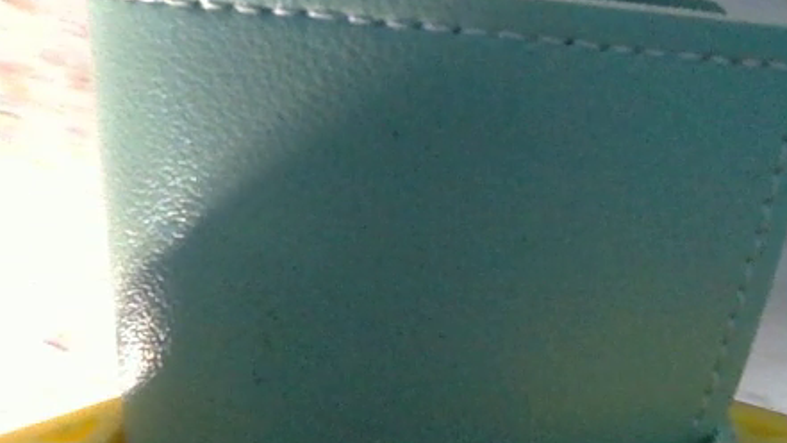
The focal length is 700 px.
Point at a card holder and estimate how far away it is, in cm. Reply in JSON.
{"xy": [436, 256], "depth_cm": 6.0}
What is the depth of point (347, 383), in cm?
6.5
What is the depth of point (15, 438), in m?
0.077
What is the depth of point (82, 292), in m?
0.122
